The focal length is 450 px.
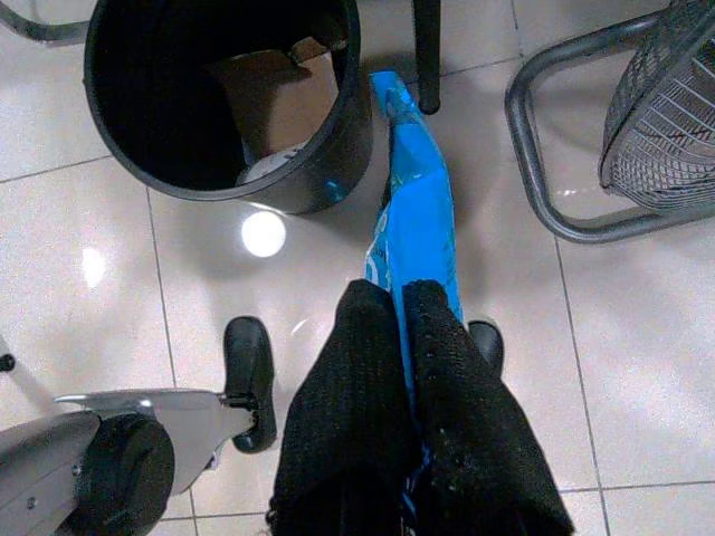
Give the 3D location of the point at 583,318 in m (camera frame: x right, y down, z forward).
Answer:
(0.292, 0.069, 0.581)

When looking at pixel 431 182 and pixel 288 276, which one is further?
pixel 288 276

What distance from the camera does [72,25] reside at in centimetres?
69.1

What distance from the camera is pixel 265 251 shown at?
64.7 cm

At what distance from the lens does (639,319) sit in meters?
0.57

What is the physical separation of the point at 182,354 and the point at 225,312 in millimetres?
93

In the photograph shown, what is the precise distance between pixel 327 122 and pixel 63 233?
1.832 feet

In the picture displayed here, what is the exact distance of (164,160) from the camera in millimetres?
447

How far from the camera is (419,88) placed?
55.3 cm

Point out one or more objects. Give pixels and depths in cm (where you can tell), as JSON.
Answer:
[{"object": "bin", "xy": [334, 155]}, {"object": "flat blue wrapper", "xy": [417, 225], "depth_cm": 11.4}]

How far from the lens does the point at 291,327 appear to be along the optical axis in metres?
0.64

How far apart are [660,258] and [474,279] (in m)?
0.23

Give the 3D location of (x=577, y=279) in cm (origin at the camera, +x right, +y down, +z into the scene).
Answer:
(28.3, 1.8, 58.1)

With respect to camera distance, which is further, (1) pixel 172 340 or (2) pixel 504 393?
(1) pixel 172 340

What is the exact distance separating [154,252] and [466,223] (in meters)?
0.46

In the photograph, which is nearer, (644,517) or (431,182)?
(431,182)

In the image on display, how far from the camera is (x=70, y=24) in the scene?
69.1 cm

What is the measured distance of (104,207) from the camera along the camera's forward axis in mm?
692
